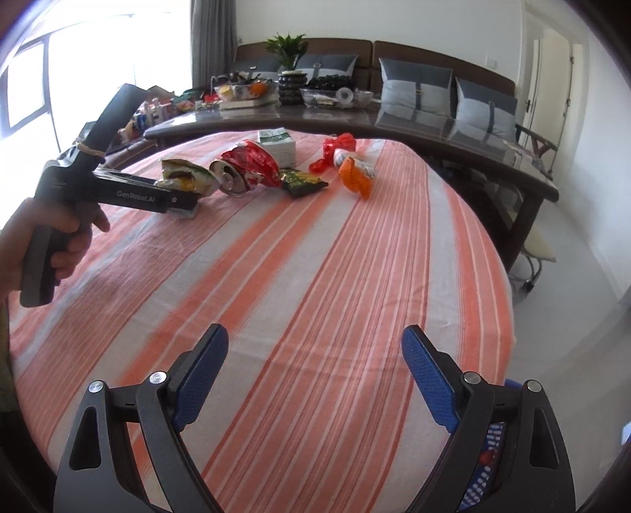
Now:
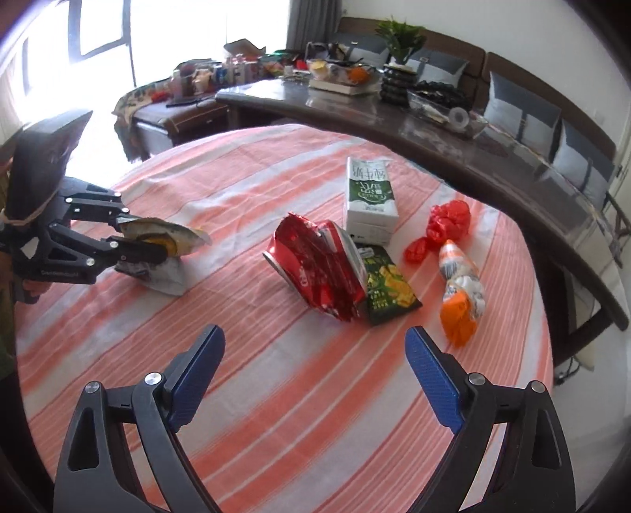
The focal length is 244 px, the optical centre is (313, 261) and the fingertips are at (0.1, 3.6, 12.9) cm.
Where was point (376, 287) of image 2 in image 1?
[289, 177]
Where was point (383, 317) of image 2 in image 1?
[299, 190]
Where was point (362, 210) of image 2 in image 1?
[270, 144]
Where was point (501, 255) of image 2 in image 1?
[389, 157]
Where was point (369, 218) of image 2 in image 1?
[276, 147]
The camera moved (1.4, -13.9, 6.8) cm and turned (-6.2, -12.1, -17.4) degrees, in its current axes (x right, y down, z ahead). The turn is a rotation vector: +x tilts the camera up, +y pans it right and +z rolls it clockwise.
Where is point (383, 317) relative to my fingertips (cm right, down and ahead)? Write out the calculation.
Same point in image 1: (299, 190)
Lens distortion: small
With the camera's turn undone = (299, 190) rotated by (6.2, 12.1, 17.4) degrees = (378, 166)
Parallax in y = 166 − 317 = -151 px
Pixels from centre = 166 − 261 = -95 px
Depth = (focal length × move down − pixels from centre × move ahead) ÷ parallax = (244 × (-13.9) − (-95) × 6.8) ÷ (-151) = (-3391.6 − (-646)) ÷ (-151) = -2745.6 ÷ (-151) = 18.2 cm
Right of the camera ≈ 5.5 cm
Down from the camera ≈ 4.4 cm
Offset = (right, down, depth) − fingertips = (5.5, 4.4, 18.2) − (0.1, 3.6, 12.9) = (5.4, 0.8, 5.3) cm
Between the fingers? no
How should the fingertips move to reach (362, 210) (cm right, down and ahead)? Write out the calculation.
Same point in image 1: (270, 144)
Lens distortion: too large to triangulate
Estimated depth ≈ 20.0 cm
Right of the camera ≈ 4.2 cm
Down from the camera ≈ -4.2 cm
Offset = (right, down, depth) − fingertips = (4.2, -4.2, 20.0) − (0.1, 3.6, 12.9) = (4.1, -7.8, 7.1) cm
Between the fingers? no
